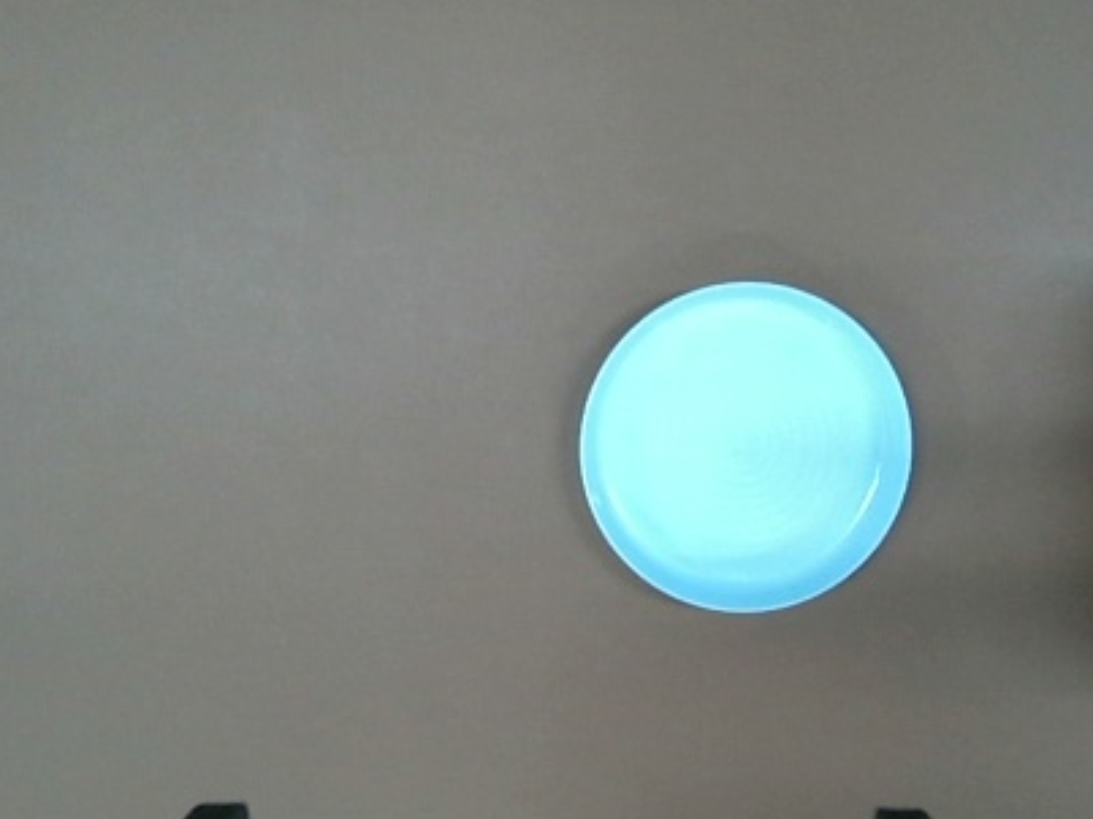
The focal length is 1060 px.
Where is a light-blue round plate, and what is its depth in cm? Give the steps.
Position in the image: (749, 448)
Endpoints: (579, 447), (912, 447)
Size in the image = 912 - 579 = 333 px
Physical size ~ 18.8 cm
Distance = focal length * physical size / size in the image = 1060 * 18.8 / 333 = 59.8 cm
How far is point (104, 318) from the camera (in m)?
0.599
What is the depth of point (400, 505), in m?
0.612
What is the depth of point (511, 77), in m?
0.585
